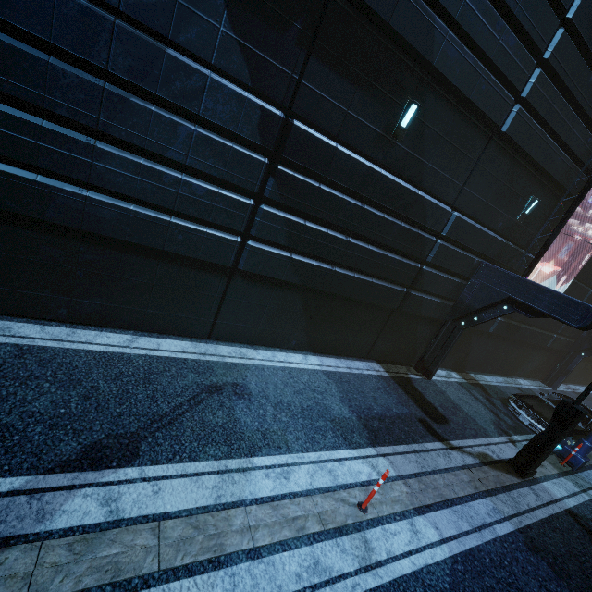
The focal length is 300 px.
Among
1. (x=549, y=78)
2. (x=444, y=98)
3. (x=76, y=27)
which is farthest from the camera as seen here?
(x=549, y=78)

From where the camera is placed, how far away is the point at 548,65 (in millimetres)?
8070

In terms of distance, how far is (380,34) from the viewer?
6.37m

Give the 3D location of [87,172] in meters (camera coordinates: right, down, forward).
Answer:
(-3.83, -2.27, 5.44)

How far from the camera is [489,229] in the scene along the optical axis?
10.8m

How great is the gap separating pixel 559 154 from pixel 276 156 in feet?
31.9

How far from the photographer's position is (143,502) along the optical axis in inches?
164

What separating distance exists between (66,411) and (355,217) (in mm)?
7416

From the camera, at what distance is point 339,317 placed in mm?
9766

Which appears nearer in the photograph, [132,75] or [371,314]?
[132,75]

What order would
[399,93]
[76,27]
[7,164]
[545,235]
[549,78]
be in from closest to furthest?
1. [76,27]
2. [7,164]
3. [399,93]
4. [549,78]
5. [545,235]

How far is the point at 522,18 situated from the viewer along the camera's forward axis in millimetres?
7156

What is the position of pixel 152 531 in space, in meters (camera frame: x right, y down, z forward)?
(-1.89, 3.09, 3.89)

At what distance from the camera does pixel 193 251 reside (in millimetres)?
6805

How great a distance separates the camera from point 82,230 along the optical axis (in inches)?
230

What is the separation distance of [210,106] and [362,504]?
7982 millimetres

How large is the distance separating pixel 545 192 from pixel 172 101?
12.4 m

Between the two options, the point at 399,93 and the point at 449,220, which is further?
the point at 449,220

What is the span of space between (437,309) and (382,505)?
7455 mm

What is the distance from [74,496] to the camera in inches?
154

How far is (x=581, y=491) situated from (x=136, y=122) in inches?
591

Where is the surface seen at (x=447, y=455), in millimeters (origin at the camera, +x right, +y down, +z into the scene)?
(4034, 4256, 7895)
